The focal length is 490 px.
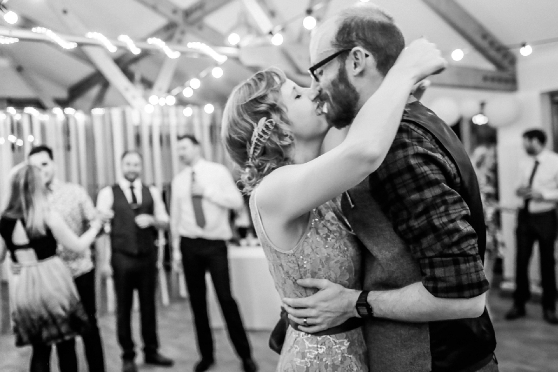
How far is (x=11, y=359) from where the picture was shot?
4.05 m

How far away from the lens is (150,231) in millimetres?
3727

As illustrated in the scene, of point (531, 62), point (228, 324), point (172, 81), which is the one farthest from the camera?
point (172, 81)

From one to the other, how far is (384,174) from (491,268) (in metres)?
4.50

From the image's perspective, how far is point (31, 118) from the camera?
18.4 ft

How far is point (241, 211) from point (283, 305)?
4.74 m

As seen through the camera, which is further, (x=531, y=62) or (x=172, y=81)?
(x=172, y=81)

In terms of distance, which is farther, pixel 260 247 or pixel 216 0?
pixel 216 0

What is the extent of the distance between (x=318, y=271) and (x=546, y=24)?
5130mm

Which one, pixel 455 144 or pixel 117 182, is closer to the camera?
pixel 455 144

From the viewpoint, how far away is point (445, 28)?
5.82m

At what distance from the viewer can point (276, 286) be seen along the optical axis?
1305 mm

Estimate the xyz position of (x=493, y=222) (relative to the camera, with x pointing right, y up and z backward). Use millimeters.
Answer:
(2276, -392, -5242)

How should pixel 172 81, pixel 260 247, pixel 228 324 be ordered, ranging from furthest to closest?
pixel 172 81
pixel 260 247
pixel 228 324

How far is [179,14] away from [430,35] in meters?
3.28

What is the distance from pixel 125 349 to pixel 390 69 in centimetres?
321

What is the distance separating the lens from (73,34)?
18.1 feet

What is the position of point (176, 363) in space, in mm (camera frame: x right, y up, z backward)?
(-761, -1327, -3688)

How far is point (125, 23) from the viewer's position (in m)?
7.06

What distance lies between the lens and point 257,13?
5.17 meters

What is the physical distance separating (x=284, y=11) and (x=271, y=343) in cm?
524

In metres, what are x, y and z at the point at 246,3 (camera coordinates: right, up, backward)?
(-0.34, 1.88, -5.12)

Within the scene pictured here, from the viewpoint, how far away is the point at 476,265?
853mm
